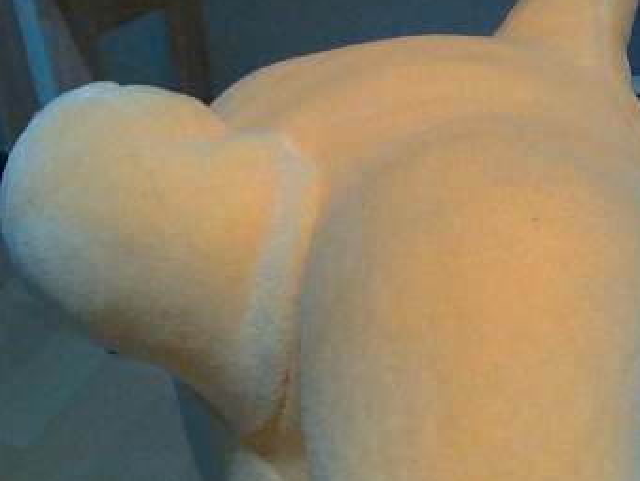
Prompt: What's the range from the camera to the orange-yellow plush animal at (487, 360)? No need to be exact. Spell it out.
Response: Six centimetres

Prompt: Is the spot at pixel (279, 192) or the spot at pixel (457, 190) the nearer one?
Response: The spot at pixel (457, 190)

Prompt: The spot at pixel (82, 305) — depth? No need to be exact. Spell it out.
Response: Eleven centimetres

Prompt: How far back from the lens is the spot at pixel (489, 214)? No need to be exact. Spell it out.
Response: Seven centimetres

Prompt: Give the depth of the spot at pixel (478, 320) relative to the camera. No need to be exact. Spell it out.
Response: Seven centimetres

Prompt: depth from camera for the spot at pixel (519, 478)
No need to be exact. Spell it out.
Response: Six centimetres

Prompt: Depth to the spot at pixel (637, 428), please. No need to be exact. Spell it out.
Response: Seven centimetres

